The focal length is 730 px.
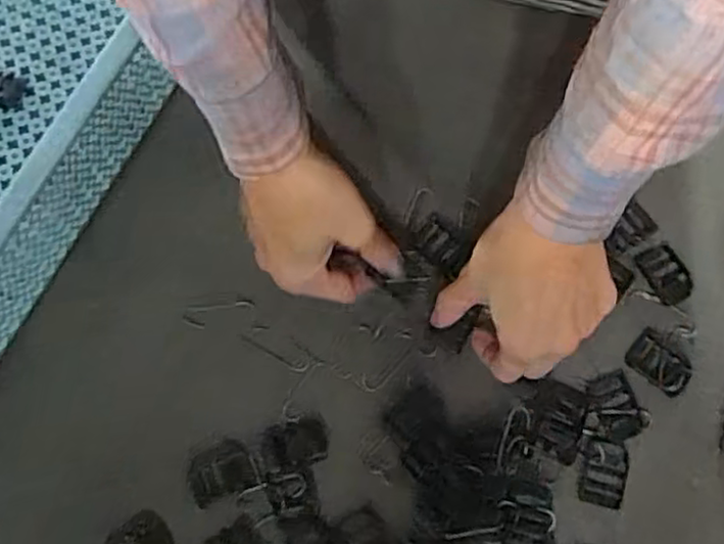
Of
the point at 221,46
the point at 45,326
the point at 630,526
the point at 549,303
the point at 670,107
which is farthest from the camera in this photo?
the point at 45,326

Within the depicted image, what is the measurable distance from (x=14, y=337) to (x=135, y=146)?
14.9 centimetres

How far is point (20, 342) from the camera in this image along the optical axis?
0.483 m

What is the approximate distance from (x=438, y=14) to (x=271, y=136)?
242 mm

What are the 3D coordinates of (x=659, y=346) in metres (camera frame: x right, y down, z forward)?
(0.190, 0.047, 0.457)

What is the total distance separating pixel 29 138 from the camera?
529 mm

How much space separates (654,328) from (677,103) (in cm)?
20.8

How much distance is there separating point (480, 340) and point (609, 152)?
0.174 m

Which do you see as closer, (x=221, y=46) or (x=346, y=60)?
(x=221, y=46)

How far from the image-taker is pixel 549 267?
369 mm

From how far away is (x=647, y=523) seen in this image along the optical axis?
42.3 cm

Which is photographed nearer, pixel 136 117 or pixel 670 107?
pixel 670 107

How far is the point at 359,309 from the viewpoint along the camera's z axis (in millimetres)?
472

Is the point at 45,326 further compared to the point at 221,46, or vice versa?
the point at 45,326

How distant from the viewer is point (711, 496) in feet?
1.409

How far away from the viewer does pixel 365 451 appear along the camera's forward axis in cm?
45.2

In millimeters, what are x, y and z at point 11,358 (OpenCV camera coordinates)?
(-227, 56, 481)

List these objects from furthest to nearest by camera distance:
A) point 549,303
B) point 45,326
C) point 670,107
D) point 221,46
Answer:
1. point 45,326
2. point 549,303
3. point 221,46
4. point 670,107

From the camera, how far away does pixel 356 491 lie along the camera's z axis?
44.5cm

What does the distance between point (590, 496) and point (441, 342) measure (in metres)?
0.129

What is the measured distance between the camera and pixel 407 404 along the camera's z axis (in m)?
0.458

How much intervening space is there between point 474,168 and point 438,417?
172mm

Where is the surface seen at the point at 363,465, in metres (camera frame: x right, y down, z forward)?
(0.001, 0.120, 0.450)
